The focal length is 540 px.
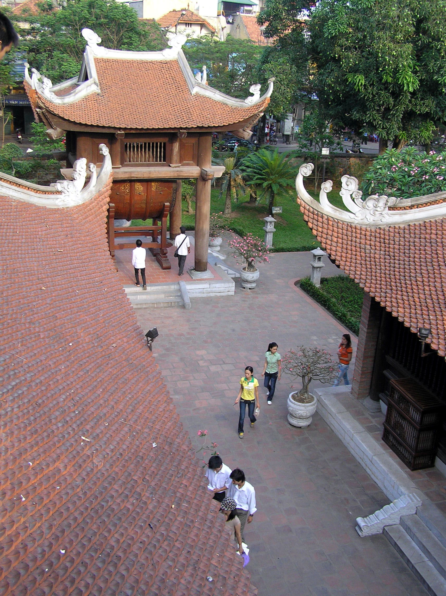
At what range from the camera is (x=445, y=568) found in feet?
24.7

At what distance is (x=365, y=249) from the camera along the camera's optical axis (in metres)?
9.83

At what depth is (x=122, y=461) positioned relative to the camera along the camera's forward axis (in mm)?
5055

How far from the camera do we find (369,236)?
9992 mm

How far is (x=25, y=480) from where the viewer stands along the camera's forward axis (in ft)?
14.0

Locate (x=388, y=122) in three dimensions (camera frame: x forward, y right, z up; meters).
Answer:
(24.27, 7.40, 7.83)

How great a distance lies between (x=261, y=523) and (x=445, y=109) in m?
21.7

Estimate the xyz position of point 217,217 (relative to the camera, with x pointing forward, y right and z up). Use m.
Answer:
(26.77, -0.26, 3.96)

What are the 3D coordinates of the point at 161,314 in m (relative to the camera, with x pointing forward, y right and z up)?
(16.16, -1.82, -0.50)

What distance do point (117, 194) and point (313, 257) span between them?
23.3 feet

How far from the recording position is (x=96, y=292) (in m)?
7.82

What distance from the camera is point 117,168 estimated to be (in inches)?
634

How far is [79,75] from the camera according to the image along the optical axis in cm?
1819

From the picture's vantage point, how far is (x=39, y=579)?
3.63m

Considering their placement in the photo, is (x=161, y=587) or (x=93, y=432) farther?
(x=93, y=432)

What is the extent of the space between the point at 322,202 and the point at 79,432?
22.1 ft

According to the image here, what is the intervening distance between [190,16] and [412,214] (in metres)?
51.6

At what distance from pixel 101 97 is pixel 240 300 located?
7.41 m

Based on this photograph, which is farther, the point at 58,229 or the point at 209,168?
the point at 209,168

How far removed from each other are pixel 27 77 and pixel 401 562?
14.3 meters

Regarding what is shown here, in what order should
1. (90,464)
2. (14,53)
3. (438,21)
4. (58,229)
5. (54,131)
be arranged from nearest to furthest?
(90,464) → (58,229) → (54,131) → (438,21) → (14,53)

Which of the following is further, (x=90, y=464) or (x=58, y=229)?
(x=58, y=229)

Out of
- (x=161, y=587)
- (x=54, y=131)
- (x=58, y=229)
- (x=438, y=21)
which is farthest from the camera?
(x=438, y=21)
